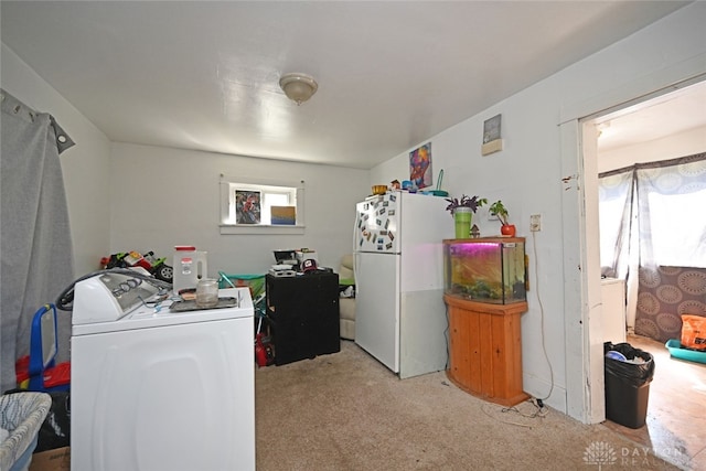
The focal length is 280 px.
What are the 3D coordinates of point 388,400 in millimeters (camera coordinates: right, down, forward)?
(265, 1223, 2078)

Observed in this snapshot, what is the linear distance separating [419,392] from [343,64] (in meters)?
2.43

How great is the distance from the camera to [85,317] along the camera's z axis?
988 mm

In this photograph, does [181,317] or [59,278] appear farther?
[59,278]

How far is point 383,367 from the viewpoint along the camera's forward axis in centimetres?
262

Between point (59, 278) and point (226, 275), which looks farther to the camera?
point (226, 275)

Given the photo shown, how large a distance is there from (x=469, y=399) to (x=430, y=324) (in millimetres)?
653

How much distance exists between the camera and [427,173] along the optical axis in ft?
10.5

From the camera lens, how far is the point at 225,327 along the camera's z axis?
1135mm

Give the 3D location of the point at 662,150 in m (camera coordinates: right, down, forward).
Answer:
(3.38, -0.93, 3.07)

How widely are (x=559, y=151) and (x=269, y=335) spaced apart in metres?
2.98

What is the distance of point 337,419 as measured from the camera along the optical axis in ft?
6.11

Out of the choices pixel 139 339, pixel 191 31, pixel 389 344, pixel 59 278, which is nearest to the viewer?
pixel 139 339

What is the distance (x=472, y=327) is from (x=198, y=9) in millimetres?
2606

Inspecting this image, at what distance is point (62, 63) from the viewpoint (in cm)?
177

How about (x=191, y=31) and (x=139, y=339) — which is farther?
(x=191, y=31)

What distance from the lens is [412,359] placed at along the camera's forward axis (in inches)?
97.1

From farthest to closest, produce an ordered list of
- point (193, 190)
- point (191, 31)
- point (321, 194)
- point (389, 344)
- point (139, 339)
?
point (321, 194)
point (193, 190)
point (389, 344)
point (191, 31)
point (139, 339)

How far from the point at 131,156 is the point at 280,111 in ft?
6.71

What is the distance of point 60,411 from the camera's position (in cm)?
119

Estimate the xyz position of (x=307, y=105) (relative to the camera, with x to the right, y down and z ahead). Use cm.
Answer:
(-38, -109, 235)

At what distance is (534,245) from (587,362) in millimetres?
807

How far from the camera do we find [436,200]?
103 inches
